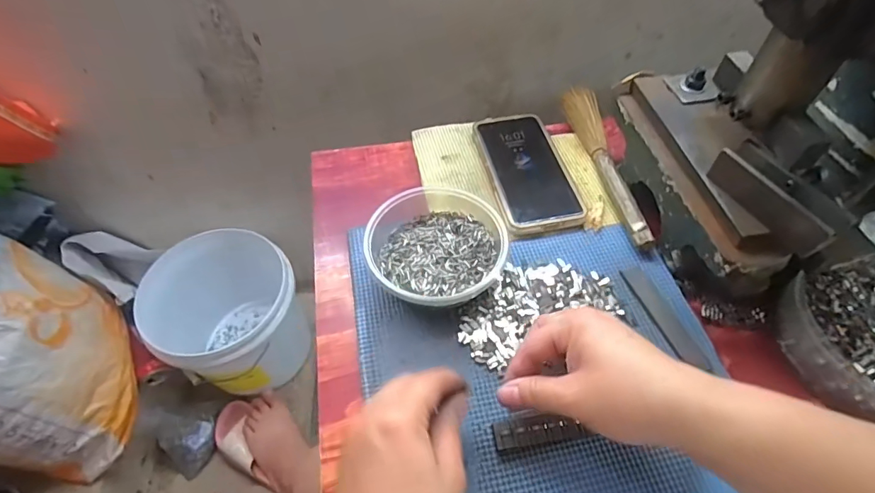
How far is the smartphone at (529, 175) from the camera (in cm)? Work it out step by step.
Opposite edges: (508, 116), (551, 231)
True span across the view ≈ 12.3 cm
Apparent span = √((551 - 508)² + (231 - 116)²) = 123 px
Focal length ≈ 470 px
Depth = focal length × true span / apparent span = 470 × 12.3 / 123 = 47.0 cm
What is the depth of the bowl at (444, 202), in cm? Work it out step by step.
Opposite edges: (362, 246), (509, 246)
True span across the view ≈ 12.3 cm
Apparent span = 509 - 362 = 147 px
Depth = focal length × true span / apparent span = 470 × 12.3 / 147 = 39.3 cm
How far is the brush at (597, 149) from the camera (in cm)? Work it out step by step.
Opposite edges: (572, 87), (639, 249)
True span across the view ≈ 18.0 cm
Apparent span = √((639 - 572)² + (249 - 87)²) = 175 px
Depth = focal length × true span / apparent span = 470 × 18.0 / 175 = 48.3 cm
